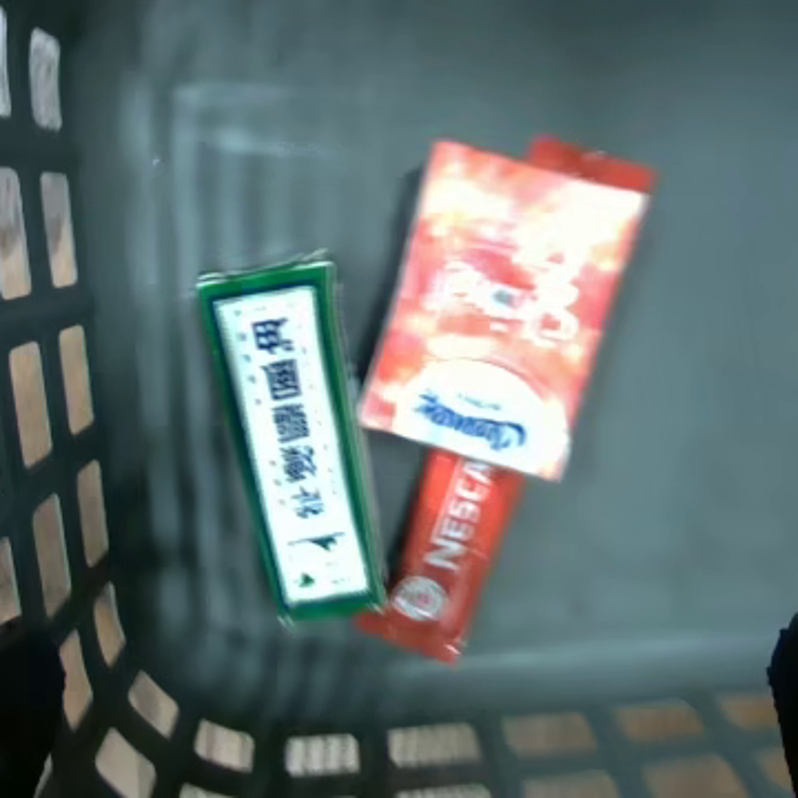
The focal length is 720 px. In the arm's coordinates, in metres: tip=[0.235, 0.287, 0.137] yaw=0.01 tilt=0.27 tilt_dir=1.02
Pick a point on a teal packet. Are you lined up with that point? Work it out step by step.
Teal packet: pixel (269, 307)
Going straight down, the gripper lands at: (364, 447)
Error right in the picture ≈ -0.023 m
Error up in the picture ≈ 0.036 m
Picture right, in the arm's axes = (cos(yaw), sin(yaw)) = (cos(0.01), sin(0.01)) = (1.000, 0.010)
Picture up, in the arm's axes = (-sin(yaw), cos(yaw)) = (-0.010, 1.000)
Move = error right × picture right + error up × picture up = -0.023 × (1.000, 0.010) + 0.036 × (-0.010, 1.000) = (-0.023, 0.036) m
Goal = tip + move = (0.235, 0.287) + (-0.023, 0.036) = (0.212, 0.323) m
Distance to move = √((-0.023)² + 0.036²) = 0.043 m
Lined up (within 0.02 m)? 0.043 ≥ 0.02, so no
